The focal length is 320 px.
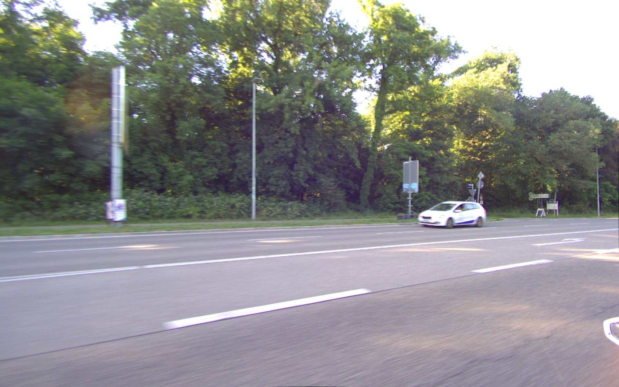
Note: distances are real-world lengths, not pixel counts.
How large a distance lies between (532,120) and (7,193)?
156 ft

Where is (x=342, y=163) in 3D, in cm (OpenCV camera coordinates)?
(327, -329, 3341)

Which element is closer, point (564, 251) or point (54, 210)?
point (564, 251)

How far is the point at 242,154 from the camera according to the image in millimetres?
21120

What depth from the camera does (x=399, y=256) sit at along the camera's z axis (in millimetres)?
8128

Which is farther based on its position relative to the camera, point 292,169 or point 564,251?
point 292,169

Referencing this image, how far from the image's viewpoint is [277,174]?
21504 millimetres

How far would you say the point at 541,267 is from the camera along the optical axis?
23.5ft

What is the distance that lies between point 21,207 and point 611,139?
6468 cm

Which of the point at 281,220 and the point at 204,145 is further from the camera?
the point at 204,145

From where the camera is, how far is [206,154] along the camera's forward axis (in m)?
21.6

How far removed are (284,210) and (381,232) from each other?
9.18m

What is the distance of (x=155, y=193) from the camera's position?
19383mm

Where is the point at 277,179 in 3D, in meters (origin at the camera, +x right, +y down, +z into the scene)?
(-2.36, -1.07, 21.57)

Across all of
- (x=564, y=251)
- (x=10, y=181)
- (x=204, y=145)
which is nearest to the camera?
(x=564, y=251)

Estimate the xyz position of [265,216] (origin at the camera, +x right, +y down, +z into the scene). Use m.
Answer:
(-2.95, 1.23, 20.05)

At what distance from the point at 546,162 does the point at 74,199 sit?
1722 inches

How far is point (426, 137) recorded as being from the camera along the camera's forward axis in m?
34.3

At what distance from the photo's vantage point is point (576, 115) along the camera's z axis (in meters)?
38.3

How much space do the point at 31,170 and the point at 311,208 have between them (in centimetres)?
1615

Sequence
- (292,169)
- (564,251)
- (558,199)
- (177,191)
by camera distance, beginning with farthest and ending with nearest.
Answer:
1. (558,199)
2. (292,169)
3. (177,191)
4. (564,251)

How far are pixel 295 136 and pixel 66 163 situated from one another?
1340 cm

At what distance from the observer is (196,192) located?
21.5 metres
